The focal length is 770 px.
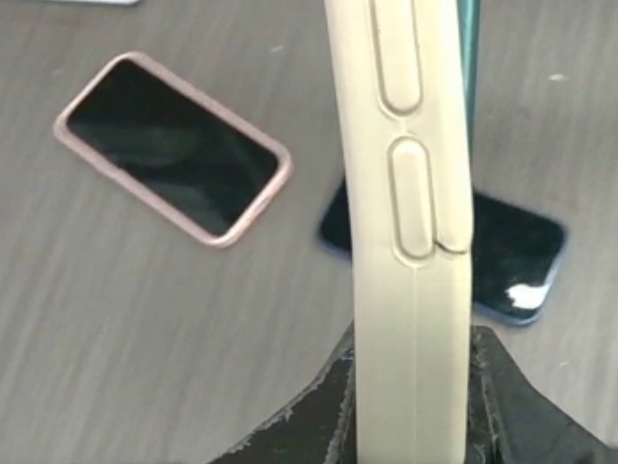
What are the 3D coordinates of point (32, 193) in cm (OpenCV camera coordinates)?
(-17.7, -2.5, 53.8)

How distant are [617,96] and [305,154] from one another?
8.31 inches

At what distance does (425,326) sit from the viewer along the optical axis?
7.7 cm

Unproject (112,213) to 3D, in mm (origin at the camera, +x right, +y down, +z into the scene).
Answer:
(-123, -12, 522)

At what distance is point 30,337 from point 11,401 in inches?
1.53

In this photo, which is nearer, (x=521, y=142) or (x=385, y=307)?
(x=385, y=307)

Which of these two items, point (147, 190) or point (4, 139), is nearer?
point (147, 190)

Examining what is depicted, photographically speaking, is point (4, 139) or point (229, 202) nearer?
point (229, 202)

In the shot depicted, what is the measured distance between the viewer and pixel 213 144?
1.689 feet

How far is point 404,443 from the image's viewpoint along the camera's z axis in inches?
3.17

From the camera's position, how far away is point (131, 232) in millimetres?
514

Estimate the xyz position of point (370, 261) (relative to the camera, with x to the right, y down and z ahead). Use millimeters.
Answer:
(6, 3, 76)

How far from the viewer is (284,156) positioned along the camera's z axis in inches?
19.78

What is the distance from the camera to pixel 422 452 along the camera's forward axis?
80mm

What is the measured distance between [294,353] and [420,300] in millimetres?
395

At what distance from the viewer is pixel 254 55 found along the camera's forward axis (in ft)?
1.794

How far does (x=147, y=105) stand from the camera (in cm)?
53.5

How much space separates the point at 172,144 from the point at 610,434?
328 millimetres

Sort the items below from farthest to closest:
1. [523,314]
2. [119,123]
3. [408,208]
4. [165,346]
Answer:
1. [119,123]
2. [165,346]
3. [523,314]
4. [408,208]

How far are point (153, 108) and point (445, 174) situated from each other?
18.92 inches

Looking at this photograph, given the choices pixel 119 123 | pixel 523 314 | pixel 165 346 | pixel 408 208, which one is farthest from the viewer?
pixel 119 123

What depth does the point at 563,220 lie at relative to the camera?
46.2 cm

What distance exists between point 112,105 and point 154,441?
0.735ft
